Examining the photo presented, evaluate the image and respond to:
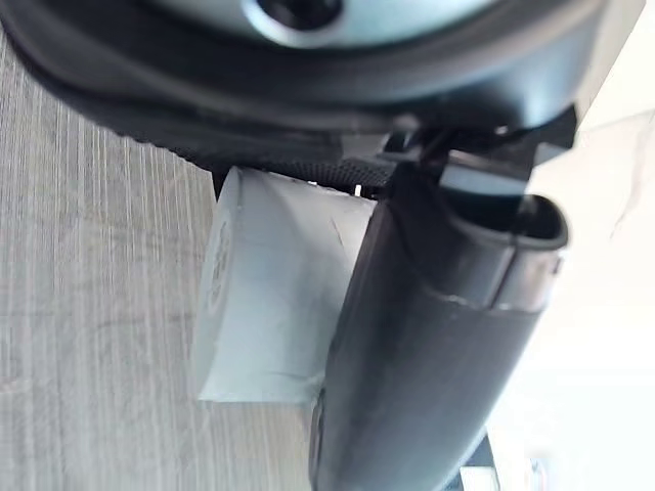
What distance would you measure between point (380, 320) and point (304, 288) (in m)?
0.045

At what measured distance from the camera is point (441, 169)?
52 millimetres

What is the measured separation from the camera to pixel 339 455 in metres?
0.077

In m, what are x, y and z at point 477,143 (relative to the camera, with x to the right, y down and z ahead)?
(0.022, -0.019, 0.050)

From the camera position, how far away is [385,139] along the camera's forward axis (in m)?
0.051

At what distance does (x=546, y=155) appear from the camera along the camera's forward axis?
0.165 ft

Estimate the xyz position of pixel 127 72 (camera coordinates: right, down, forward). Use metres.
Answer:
(-0.027, -0.024, 0.040)

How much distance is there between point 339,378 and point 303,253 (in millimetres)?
42

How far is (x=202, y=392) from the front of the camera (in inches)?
4.16

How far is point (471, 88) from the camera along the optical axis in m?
0.043

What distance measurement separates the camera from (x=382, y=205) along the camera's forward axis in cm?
6.3

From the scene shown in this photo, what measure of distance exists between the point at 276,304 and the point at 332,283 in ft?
0.062

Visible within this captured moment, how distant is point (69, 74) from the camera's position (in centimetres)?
4.2

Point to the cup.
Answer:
(268, 297)

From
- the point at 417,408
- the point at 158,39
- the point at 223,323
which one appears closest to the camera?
the point at 158,39

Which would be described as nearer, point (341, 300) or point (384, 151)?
point (384, 151)

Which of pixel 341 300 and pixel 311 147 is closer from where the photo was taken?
pixel 311 147
